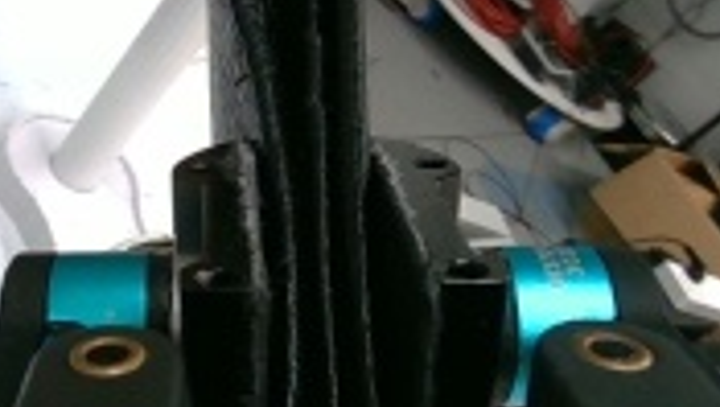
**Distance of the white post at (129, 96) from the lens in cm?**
31.0

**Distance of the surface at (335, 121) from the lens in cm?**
9.6

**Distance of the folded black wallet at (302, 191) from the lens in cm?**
9.4

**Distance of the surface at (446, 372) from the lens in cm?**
8.7

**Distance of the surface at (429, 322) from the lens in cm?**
8.6

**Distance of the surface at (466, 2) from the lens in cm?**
290.1

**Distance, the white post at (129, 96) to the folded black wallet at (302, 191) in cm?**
23.1

